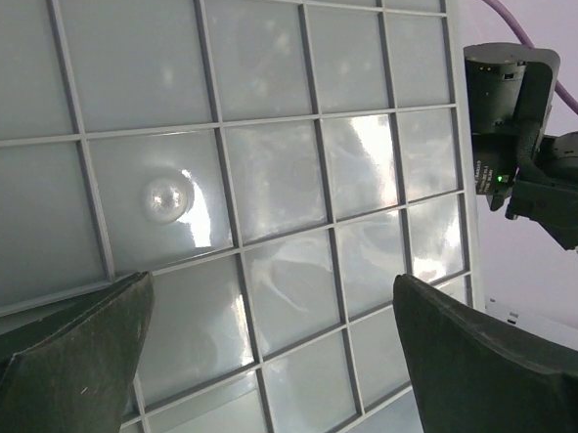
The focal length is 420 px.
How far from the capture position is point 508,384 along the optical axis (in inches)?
3.01

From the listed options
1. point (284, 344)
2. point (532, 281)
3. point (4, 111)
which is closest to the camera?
point (4, 111)

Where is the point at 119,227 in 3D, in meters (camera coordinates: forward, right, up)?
(0.146, -0.059, -0.004)

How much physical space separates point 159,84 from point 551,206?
29.3cm

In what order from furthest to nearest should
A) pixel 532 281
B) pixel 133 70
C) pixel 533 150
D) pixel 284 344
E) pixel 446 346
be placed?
pixel 532 281 > pixel 533 150 > pixel 284 344 > pixel 133 70 > pixel 446 346

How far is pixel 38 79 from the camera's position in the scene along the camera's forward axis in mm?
131

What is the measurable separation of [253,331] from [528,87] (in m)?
0.266

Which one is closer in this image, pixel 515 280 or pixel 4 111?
pixel 4 111

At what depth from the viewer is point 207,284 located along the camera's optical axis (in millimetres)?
166

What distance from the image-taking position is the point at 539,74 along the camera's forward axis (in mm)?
299

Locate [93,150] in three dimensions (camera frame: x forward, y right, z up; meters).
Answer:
(0.141, -0.066, 0.022)

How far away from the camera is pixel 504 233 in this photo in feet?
2.408

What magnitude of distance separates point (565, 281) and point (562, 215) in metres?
0.489

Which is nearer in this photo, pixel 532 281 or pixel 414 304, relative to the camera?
pixel 414 304

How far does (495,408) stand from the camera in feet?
0.266

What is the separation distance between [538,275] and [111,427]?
78.6 cm

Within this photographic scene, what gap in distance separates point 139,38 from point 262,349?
0.431 ft

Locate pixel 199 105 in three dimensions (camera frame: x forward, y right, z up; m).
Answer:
(0.161, -0.035, 0.043)

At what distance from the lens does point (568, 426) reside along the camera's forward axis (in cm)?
6.1

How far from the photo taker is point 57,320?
0.096m

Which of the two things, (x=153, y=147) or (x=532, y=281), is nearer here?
(x=153, y=147)

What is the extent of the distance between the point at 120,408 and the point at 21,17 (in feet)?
0.401

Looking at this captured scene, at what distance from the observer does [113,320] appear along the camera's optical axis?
0.368ft
